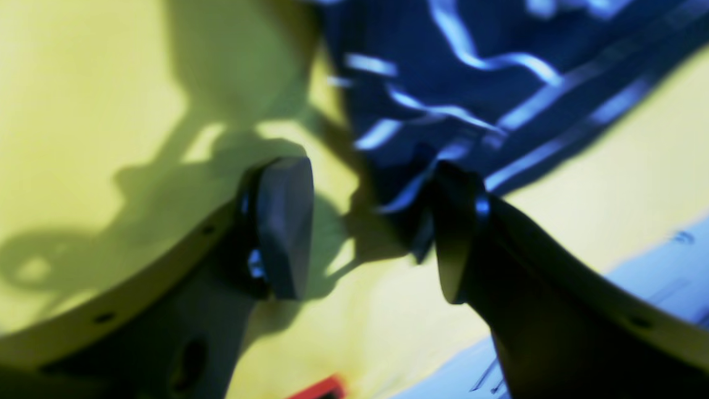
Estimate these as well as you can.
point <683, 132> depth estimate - 19 cm.
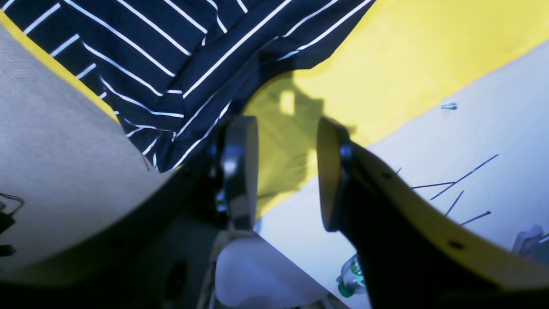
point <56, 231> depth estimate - 129 cm.
